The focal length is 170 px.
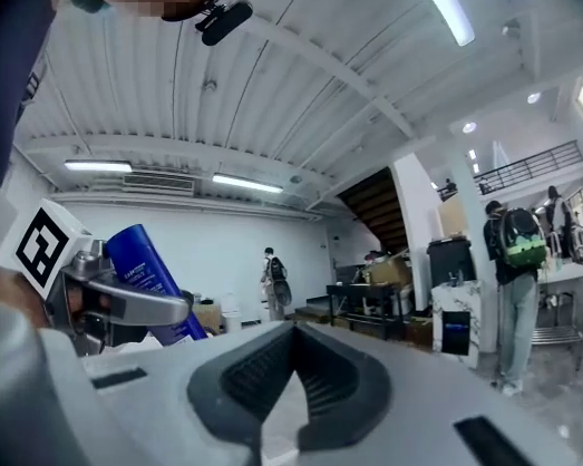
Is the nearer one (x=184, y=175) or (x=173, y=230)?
(x=184, y=175)

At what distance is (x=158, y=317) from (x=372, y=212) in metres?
3.89

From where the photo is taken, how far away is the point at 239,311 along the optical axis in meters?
2.96

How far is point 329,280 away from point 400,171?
3.23m

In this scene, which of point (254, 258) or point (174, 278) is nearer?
point (174, 278)

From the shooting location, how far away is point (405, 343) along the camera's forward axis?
1651 mm

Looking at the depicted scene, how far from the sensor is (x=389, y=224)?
354.1 centimetres

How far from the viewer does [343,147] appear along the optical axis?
231.1cm

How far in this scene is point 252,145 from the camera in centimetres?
220.9

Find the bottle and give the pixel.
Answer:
(146, 273)

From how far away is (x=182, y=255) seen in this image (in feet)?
9.46

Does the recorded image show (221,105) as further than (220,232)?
No

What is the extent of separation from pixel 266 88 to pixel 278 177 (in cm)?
168.8

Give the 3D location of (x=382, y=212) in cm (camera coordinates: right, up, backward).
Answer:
(193.5, 45.1, -328.8)

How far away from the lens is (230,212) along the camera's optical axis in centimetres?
349.1

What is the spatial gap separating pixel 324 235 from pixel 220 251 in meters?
2.82

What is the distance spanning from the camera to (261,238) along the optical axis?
378.2 centimetres

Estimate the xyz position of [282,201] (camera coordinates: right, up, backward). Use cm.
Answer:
(-21.7, 76.3, -400.4)
